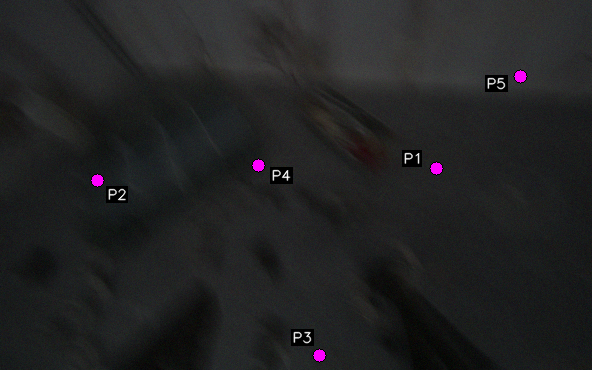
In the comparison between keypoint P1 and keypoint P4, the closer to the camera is keypoint P1.
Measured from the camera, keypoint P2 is 14.8 in away.
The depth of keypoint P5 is 15.8 in.
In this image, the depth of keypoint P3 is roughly 9.5 in.
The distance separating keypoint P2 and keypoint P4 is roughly 11.4 in.
